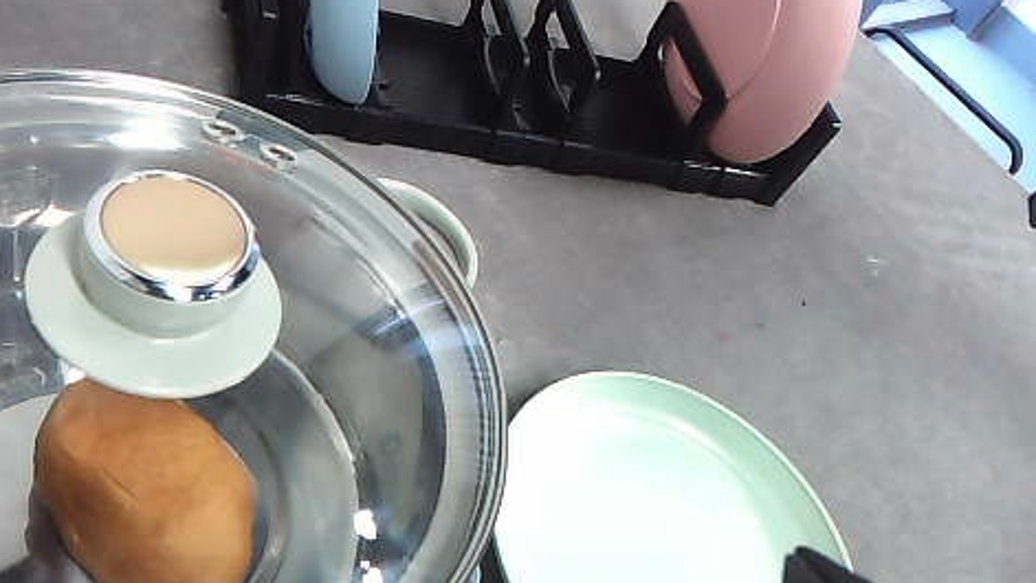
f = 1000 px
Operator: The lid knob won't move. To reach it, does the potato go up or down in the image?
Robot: Up.
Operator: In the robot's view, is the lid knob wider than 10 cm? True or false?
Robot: False.
